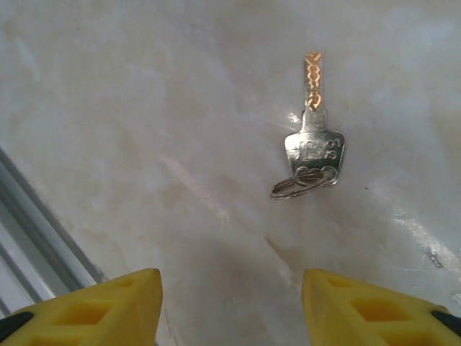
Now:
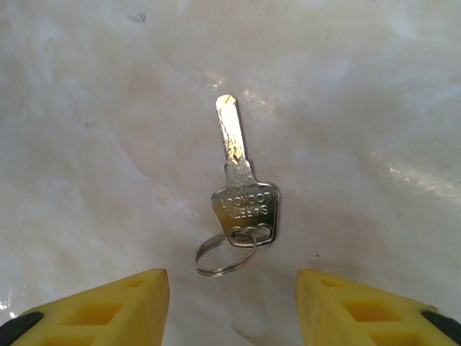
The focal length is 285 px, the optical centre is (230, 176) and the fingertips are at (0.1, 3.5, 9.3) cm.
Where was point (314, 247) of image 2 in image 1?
[365, 181]
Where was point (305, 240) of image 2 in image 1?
[360, 174]
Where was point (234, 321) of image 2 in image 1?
[269, 231]
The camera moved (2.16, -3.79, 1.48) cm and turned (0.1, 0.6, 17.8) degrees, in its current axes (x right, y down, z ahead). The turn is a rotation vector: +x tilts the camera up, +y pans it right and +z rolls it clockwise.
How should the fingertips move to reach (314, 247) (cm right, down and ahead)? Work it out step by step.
Match in image 1: (365, 181)
Lens distortion: small
Corrected for the turn = (365, 181) rotated by (-0.1, -0.6, -17.8) degrees = (357, 141)
Shift in y = 141 − 247 = -106 px
Pixels from centre = 141 − 176 = -35 px
Depth = (focal length × move down − pixels from centre × move ahead) ÷ shift = (285 × (-3.79) − (-35) × 1.48) ÷ (-106) = (-1080.15 − (-51.8)) ÷ (-106) = -1028.35 ÷ (-106) = 9.7 cm
Right of the camera = (x − centre x) × depth ÷ focal length = (314 − 230) × 9.7 ÷ 285 = 2.9 cm
Down from the camera = (y − centre y) × depth ÷ focal length = (247 − 176) × 9.7 ÷ 285 = 2.4 cm
Offset = (right, down, depth) − fingertips = (2.9, 2.4, 9.7) − (0.1, 3.5, 9.3) = (2.8, -1.1, 0.4) cm
Between the fingers? maybe
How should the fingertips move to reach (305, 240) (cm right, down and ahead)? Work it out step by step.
Match in image 1: (360, 174)
Lens distortion: small
Corrected for the turn = (360, 174) rotated by (-0.1, -0.6, -17.8) degrees = (350, 135)
Shift in y = 135 − 240 = -105 px
Pixels from centre = 135 − 176 = -41 px
Depth = (focal length × move down − pixels from centre × move ahead) ÷ shift = (285 × (-3.79) − (-41) × 1.48) ÷ (-105) = (-1080.15 − (-60.68)) ÷ (-105) = -1019.47 ÷ (-105) = 9.7 cm
Right of the camera = (x − centre x) × depth ÷ focal length = (305 − 230) × 9.7 ÷ 285 = 2.6 cm
Down from the camera = (y − centre y) × depth ÷ focal length = (240 − 176) × 9.7 ÷ 285 = 2.2 cm
Offset = (right, down, depth) − fingertips = (2.6, 2.2, 9.7) − (0.1, 3.5, 9.3) = (2.5, -1.3, 0.4) cm
Between the fingers? maybe
